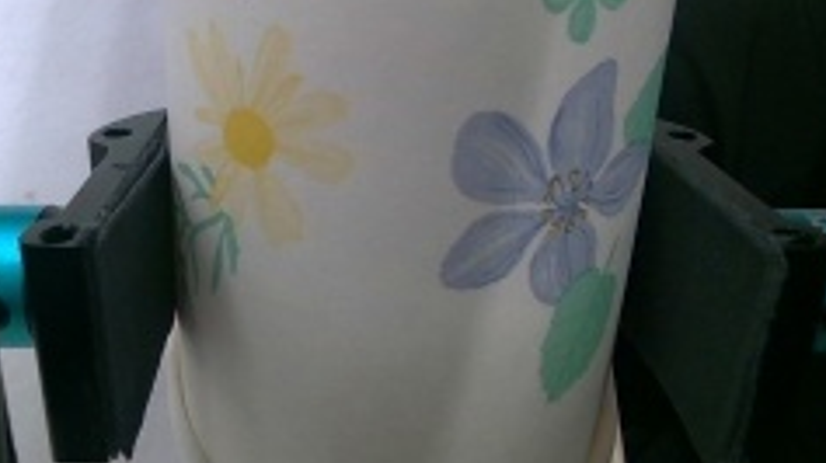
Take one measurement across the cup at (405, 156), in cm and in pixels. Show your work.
Physical span ≈ 4.9 cm
Opposite edges: (172, 156), (646, 156)
Span in the image = 646 − 172 = 474 px
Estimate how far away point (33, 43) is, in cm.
19.7
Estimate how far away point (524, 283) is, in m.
0.075
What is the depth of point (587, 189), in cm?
7.3
